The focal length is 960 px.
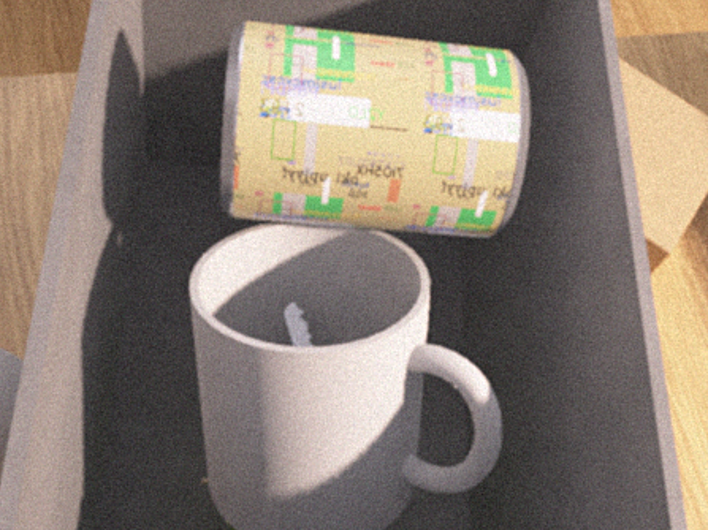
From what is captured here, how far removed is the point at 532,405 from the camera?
0.424m

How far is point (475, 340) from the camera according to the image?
527mm

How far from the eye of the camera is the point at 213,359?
34.1 centimetres

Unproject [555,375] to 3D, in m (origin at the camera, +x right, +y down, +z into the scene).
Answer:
(0.085, 0.047, 0.400)

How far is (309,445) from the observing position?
1.123 feet

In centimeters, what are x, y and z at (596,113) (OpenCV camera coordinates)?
(9.8, -6.1, 38.4)

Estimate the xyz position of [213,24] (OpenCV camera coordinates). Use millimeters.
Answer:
(-68, -117, 476)

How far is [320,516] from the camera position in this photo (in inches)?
14.29

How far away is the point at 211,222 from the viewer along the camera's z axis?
1.848 ft

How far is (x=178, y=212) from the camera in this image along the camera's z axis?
22.15 inches

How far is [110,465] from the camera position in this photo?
48.6 cm

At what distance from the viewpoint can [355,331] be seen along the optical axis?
0.415 meters

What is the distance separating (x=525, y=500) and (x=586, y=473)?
0.071 meters
